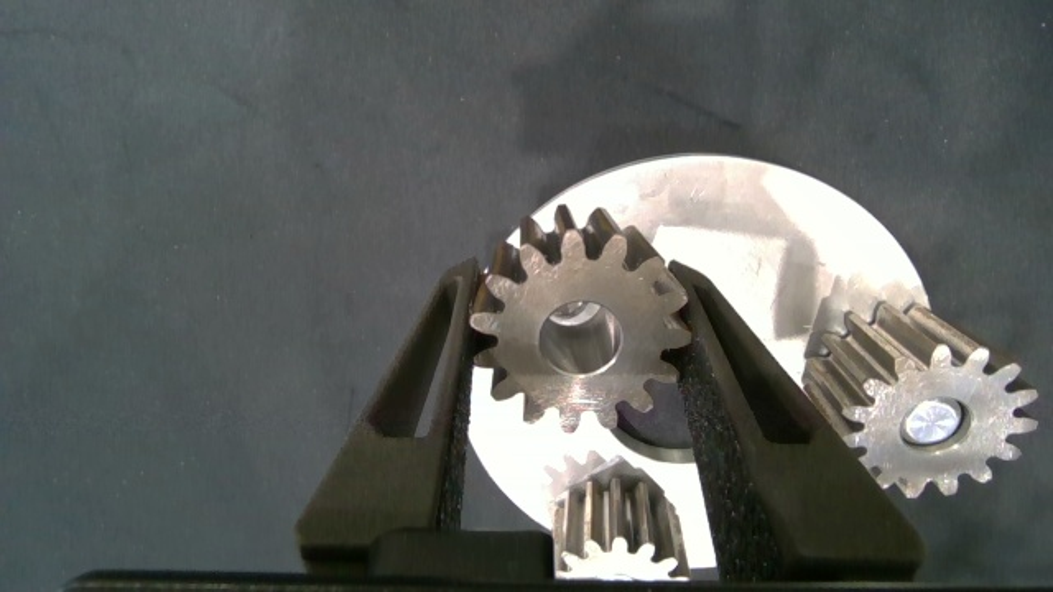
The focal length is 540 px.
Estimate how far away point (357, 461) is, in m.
0.07
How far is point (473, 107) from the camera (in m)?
0.14
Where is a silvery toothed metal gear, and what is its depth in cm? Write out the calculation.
Position in the image: (579, 298)
Edges: (516, 394), (649, 244)
Span in pixels = √((649 - 516)² + (394 - 244)²) = 200 px
Actual span ≈ 4.0 cm
Depth = focal length · actual span / span in pixels = 540 · 4.0 / 200 = 10.8 cm
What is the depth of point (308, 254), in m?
0.16
